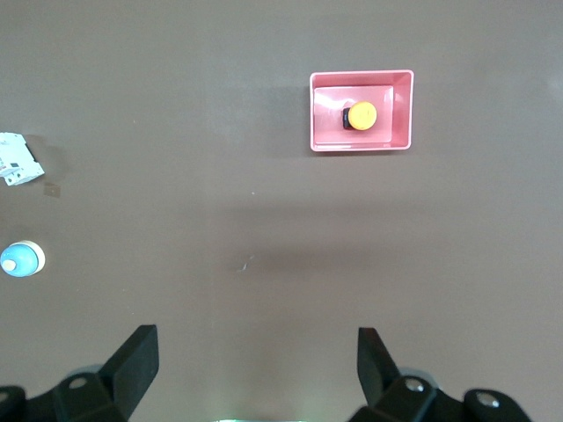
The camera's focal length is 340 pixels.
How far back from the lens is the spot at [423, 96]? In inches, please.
Around 21.3 inches.
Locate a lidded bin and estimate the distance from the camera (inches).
I'd need a view that shows the lidded bin, and this one doesn't.
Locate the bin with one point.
[360, 147]
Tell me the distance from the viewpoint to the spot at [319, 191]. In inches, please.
Around 22.7 inches.
